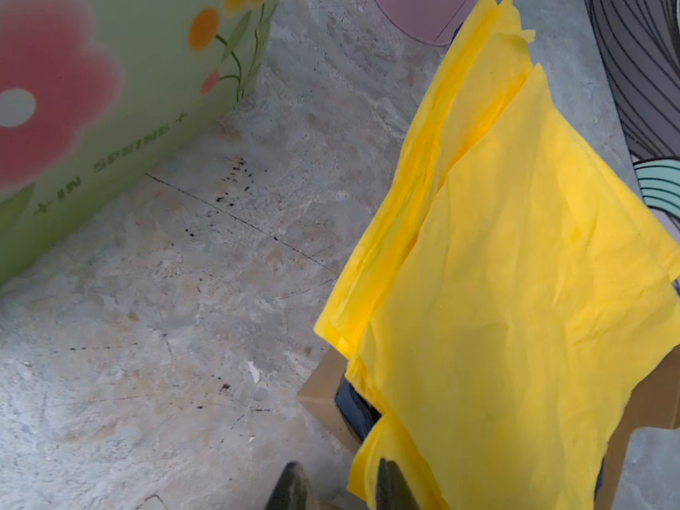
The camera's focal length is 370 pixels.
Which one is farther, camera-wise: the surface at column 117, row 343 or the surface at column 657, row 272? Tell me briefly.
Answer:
The surface at column 657, row 272 is deeper.
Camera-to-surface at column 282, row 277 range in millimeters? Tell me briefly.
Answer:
220 millimeters from the camera.
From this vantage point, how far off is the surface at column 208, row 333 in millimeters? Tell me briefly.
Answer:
Looks like 196 millimeters.
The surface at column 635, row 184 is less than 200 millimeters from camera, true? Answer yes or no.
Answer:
no
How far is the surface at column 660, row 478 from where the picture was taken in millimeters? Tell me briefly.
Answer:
The depth is 299 millimeters.
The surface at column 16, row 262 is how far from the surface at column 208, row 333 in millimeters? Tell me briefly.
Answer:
It comes to 88 millimeters.
